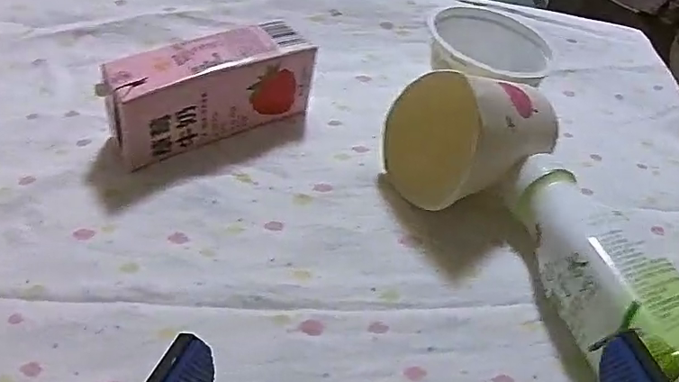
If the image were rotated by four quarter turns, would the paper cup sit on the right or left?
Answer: Right.
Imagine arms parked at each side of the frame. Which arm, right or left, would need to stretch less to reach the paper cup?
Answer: Right.
